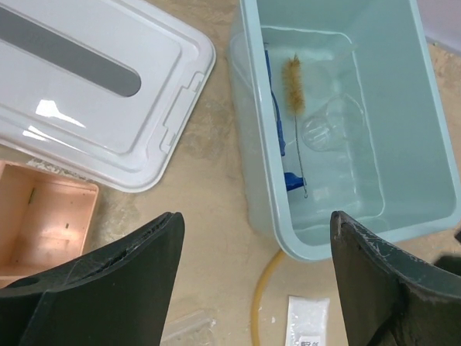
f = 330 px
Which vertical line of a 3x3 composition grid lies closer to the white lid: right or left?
left

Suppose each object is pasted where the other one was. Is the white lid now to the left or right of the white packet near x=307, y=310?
right

